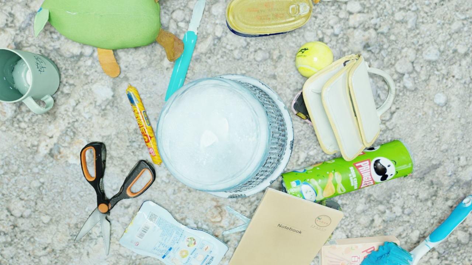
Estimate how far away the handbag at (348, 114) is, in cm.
59.2
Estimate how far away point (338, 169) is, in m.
0.59
